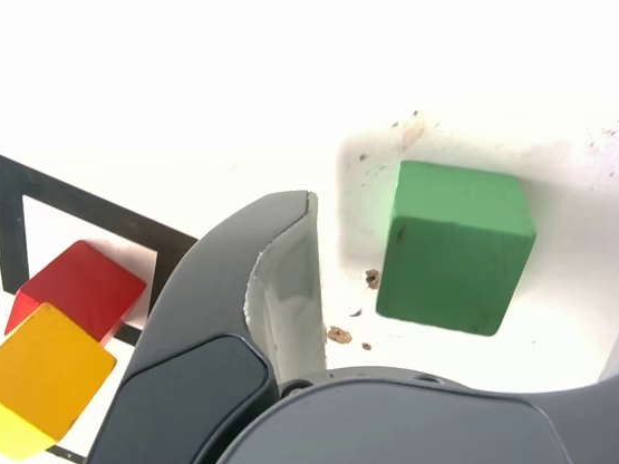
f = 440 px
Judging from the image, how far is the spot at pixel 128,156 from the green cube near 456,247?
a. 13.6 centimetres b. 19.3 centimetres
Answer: a
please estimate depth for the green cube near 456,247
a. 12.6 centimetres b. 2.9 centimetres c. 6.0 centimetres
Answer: a
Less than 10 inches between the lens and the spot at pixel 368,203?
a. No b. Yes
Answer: b
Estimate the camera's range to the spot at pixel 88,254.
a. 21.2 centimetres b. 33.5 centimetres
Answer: a
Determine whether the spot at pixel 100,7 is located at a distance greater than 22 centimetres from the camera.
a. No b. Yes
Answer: a
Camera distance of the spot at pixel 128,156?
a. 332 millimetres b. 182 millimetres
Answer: b
